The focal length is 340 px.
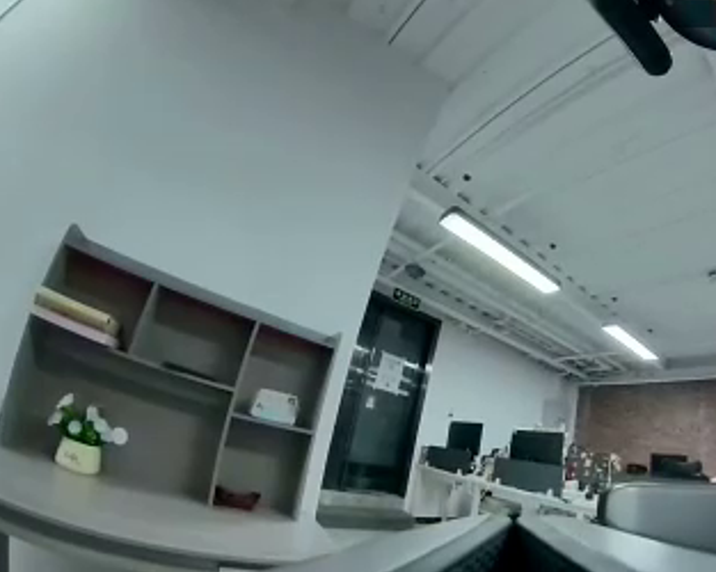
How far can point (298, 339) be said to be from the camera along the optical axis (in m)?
1.227

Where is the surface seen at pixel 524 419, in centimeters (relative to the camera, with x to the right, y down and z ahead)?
(243.9, 205.3, 454.9)

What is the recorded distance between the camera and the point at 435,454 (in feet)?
12.220

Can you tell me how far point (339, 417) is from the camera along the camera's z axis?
4.057 m

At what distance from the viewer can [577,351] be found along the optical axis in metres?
4.012

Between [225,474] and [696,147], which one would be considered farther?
[696,147]

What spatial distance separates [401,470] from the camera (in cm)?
404.9

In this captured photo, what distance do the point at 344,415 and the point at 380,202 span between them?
314.7 centimetres

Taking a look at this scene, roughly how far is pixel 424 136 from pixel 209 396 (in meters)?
1.521

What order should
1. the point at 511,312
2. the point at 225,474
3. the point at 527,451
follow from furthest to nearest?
the point at 511,312 > the point at 527,451 > the point at 225,474

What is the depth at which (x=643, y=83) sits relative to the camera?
1.318 meters

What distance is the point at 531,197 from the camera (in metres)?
2.431

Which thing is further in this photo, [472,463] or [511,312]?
[511,312]

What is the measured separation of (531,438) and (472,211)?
2.122 meters

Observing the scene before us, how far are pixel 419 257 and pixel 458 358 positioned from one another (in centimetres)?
185.0

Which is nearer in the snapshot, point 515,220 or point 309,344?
point 309,344

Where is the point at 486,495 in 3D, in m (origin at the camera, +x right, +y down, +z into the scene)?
(1.148, 2.122, 2.911)

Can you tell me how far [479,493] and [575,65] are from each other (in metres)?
3.609

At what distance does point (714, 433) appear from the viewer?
2561mm

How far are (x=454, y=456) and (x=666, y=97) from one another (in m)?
3.732

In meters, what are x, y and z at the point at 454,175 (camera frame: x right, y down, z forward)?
(0.688, -0.876, 2.607)

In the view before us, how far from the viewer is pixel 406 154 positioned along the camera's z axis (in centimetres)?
170.6

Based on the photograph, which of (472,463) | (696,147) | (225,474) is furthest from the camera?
(472,463)
